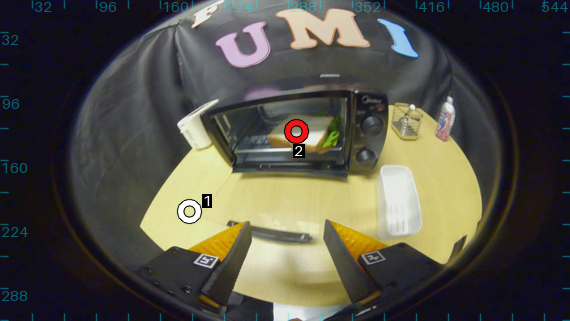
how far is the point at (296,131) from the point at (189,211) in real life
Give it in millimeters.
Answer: 353
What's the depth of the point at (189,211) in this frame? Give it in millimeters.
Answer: 306
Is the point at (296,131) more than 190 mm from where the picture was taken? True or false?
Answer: true
